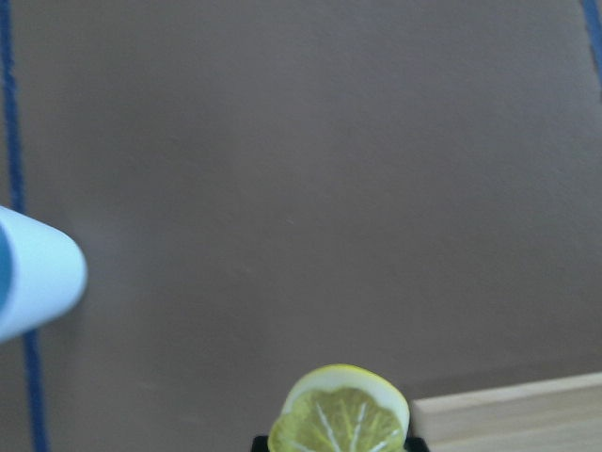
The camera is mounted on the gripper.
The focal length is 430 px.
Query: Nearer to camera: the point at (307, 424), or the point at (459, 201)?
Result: The point at (307, 424), by the look of it.
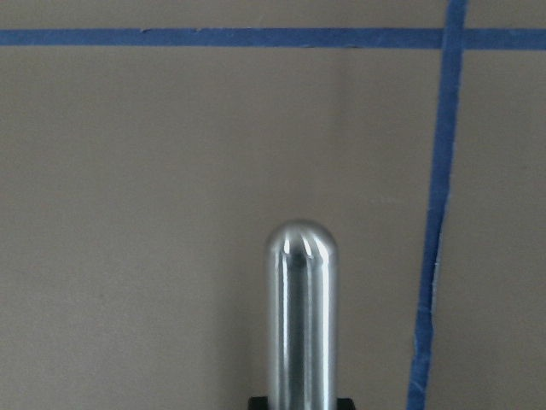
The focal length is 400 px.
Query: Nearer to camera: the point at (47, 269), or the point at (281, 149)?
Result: The point at (281, 149), by the look of it.
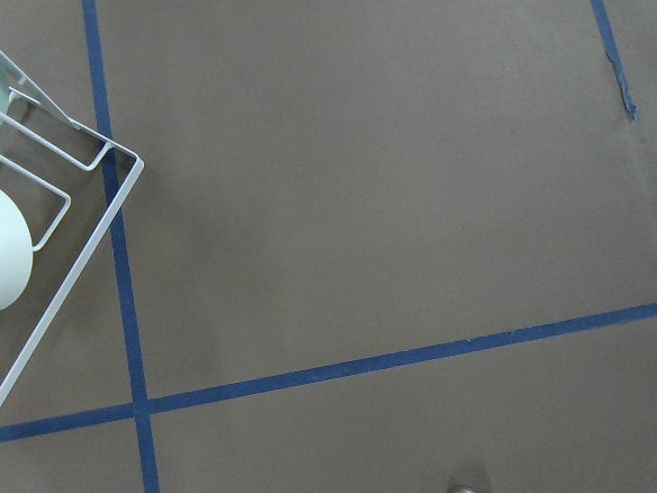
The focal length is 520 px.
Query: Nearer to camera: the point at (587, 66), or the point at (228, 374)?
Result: The point at (228, 374), by the look of it.
